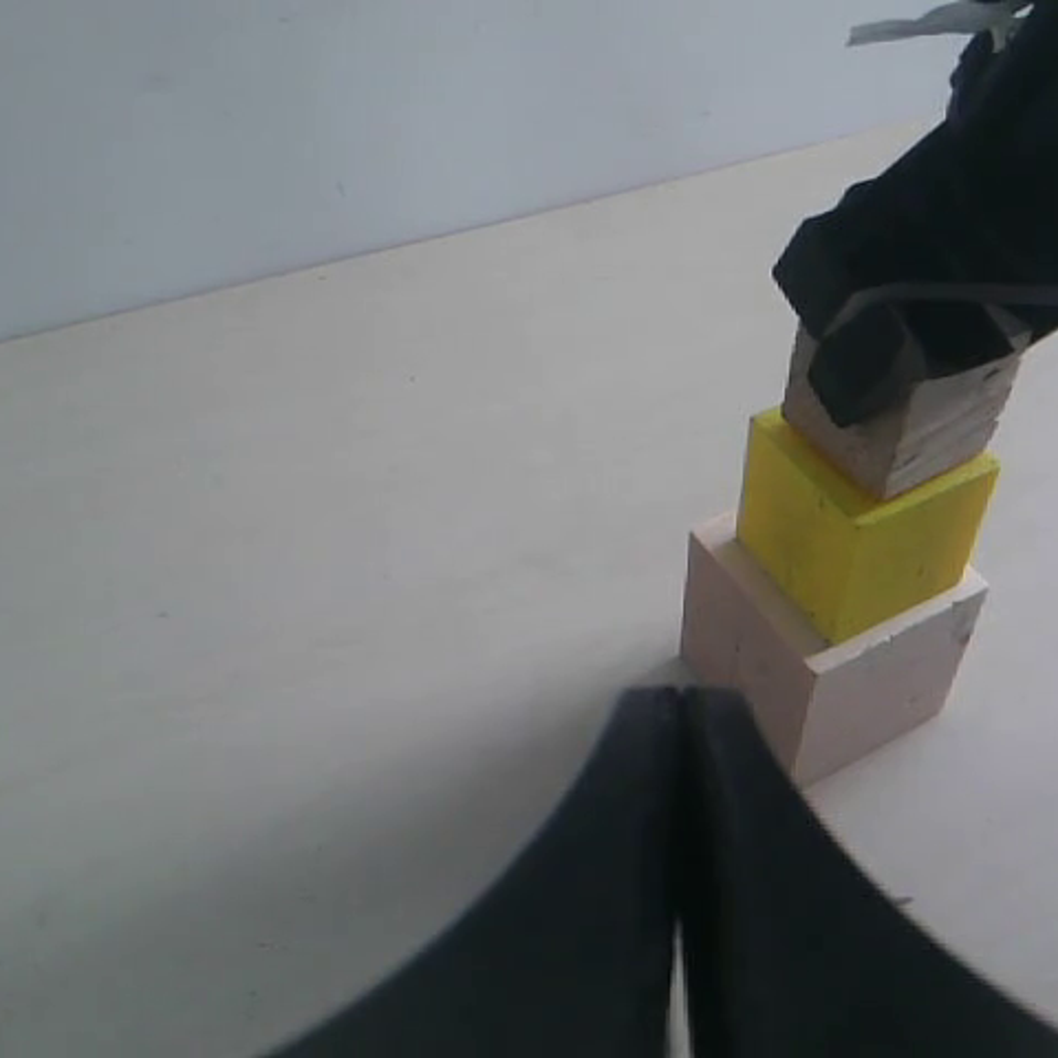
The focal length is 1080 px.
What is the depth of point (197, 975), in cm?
35.8
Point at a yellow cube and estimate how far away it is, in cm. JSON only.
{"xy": [851, 556], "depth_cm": 33.7}
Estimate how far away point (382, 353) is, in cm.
59.6
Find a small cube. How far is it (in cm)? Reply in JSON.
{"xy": [827, 704], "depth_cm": 38.2}
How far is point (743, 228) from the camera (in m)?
0.715
